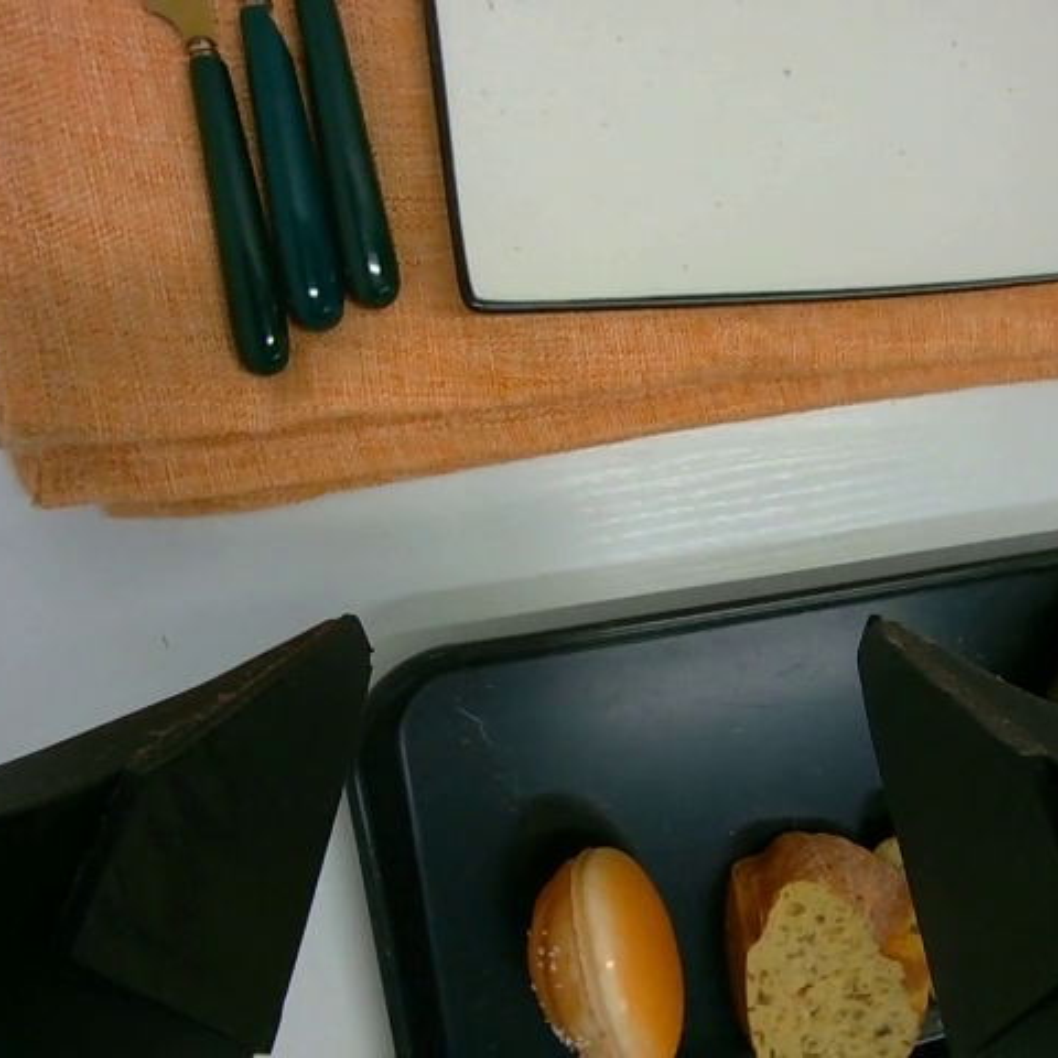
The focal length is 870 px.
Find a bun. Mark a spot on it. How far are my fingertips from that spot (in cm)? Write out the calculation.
Where the fingertips would meet: at (610, 638), depth ≈ 14.9 cm
Bun: at (605, 957), depth ≈ 27.3 cm
Forward = object depth − fingertip depth = 27.3 − 14.9 = 12.4 cm
Right of the fingertips ≈ -0.7 cm
Down from the fingertips ≈ 11.7 cm
Total distance = √(forward² + right² + down²) = √(12.4² + (-0.7)² + 11.7²) = 17.1 cm
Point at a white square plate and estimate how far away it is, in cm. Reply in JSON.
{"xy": [649, 153], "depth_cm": 24.9}
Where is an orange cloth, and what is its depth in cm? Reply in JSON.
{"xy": [71, 186], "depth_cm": 21.8}
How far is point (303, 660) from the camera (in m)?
0.124
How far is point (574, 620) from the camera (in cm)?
29.5
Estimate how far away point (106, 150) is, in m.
0.221
